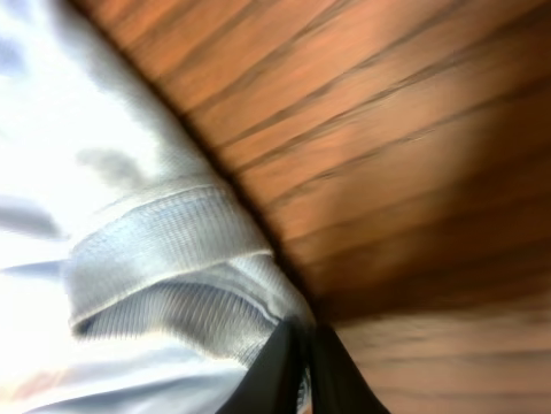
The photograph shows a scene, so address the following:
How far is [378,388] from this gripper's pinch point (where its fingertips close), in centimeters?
3.0

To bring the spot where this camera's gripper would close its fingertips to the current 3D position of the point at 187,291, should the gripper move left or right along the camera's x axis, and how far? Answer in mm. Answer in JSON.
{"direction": "left", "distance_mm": 30}

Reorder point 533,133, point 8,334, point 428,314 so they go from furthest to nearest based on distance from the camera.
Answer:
point 8,334, point 428,314, point 533,133

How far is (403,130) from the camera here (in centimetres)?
7.6

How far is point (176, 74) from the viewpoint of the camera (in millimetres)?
95

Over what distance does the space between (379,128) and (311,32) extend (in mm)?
25

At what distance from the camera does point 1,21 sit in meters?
0.098

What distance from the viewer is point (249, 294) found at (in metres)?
0.098

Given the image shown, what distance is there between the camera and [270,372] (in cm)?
6.6

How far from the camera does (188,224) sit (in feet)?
0.313

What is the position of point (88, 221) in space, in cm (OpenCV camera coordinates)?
(-5.1, 0.4, 10.5)

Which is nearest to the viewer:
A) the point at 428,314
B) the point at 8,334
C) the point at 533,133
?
the point at 533,133

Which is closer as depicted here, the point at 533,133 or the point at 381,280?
the point at 533,133

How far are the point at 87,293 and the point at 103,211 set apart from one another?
0.91 inches

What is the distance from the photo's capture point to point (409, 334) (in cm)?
9.4

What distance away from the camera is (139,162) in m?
0.097

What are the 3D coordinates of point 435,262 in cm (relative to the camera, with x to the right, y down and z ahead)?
(3.7, 1.3, 8.4)

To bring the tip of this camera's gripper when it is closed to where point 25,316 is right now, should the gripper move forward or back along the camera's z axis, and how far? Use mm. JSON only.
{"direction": "forward", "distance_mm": 78}

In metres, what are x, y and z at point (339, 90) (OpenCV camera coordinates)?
(0.014, -0.025, 0.079)

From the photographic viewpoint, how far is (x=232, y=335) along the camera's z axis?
0.100 m

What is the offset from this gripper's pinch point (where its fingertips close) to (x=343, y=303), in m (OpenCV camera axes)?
(0.011, -0.009, 0.004)

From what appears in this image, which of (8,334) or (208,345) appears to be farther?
(8,334)

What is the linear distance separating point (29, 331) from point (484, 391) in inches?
7.31

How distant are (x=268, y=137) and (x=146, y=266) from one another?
4.6 centimetres

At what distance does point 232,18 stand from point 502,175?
0.219 ft

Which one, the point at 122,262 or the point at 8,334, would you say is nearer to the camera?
the point at 122,262

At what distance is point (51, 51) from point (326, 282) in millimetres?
91
